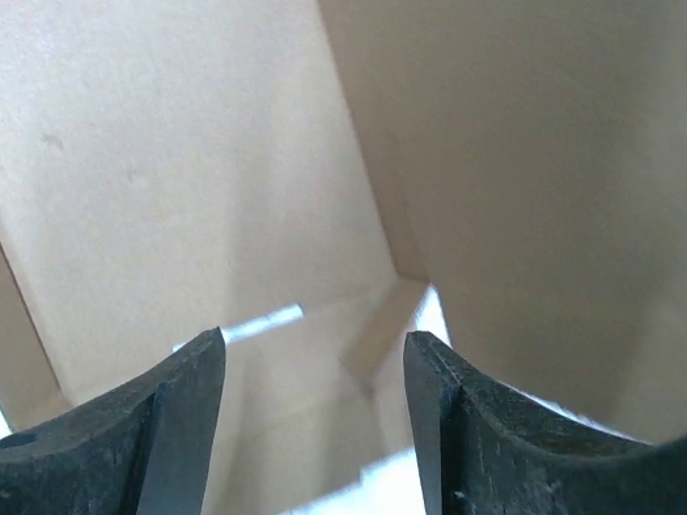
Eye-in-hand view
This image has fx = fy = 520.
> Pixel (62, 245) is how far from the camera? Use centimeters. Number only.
18.0
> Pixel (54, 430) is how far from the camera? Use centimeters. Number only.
7.7
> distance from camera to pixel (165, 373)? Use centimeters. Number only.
10.7
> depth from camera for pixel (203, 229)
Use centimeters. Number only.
18.8
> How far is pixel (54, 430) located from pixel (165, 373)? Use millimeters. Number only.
31
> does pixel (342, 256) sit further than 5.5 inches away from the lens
Yep
